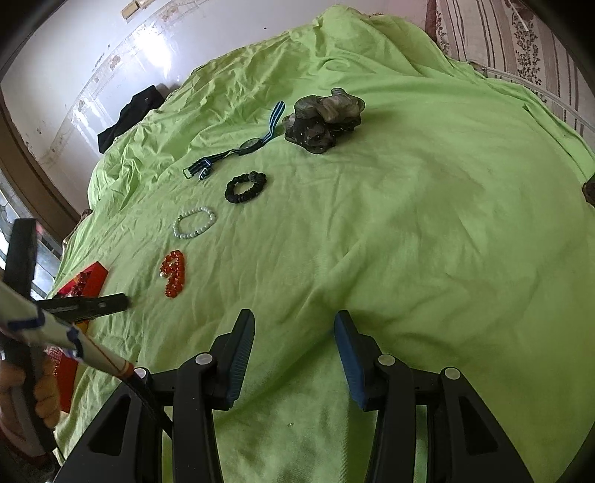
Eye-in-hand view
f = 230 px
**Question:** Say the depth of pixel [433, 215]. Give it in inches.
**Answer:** 5.0 inches.

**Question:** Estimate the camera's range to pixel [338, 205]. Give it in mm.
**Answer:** 169 millimetres.

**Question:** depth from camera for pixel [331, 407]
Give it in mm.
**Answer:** 86 millimetres.

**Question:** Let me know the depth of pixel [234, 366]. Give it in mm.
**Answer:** 78 millimetres.

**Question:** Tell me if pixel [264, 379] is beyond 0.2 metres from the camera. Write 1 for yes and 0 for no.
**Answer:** 0

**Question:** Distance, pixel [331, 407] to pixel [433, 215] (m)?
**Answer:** 0.128 metres.

